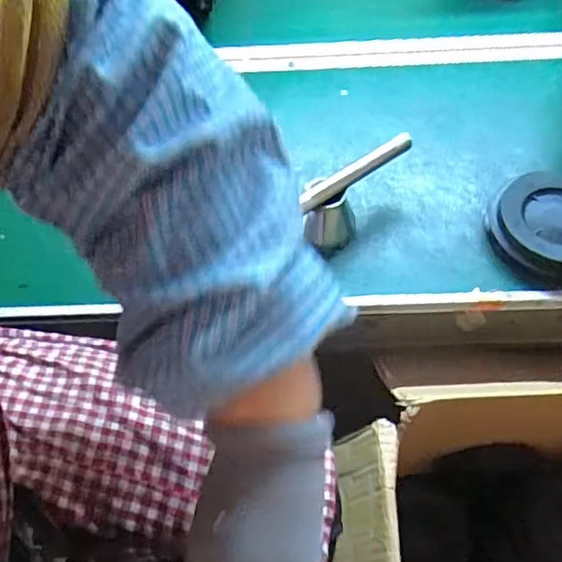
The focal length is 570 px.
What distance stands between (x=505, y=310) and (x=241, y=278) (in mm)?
395

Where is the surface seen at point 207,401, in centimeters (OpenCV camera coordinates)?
(-2.9, 4.7, 22.2)

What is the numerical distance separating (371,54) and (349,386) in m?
0.412

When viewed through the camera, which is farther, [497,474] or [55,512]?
[497,474]

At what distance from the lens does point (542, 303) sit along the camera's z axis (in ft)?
1.742

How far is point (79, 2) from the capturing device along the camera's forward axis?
225 mm

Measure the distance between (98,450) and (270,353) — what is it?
0.602 ft

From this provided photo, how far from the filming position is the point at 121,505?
0.336 m

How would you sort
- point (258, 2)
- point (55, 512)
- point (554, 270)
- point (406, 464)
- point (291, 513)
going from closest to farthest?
point (291, 513) → point (55, 512) → point (554, 270) → point (406, 464) → point (258, 2)

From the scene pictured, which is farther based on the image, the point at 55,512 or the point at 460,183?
the point at 460,183

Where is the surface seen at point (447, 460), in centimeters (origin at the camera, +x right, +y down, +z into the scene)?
(20.4, 22.1, 70.4)

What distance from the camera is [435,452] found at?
665 mm

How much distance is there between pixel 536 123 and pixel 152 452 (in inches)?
21.61

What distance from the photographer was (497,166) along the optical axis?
61.3cm

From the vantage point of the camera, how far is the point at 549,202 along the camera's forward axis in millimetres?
558

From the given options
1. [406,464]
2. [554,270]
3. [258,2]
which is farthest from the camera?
[258,2]

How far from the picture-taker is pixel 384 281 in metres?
0.545

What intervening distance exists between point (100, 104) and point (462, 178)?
465mm

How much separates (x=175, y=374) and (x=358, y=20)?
78.0 centimetres

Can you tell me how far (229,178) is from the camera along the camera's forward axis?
0.800 ft

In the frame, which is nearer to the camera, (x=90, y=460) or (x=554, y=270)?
(x=90, y=460)

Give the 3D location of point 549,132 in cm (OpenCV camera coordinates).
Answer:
(29.8, -16.4, 63.2)

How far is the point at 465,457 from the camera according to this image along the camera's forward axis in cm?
69.8
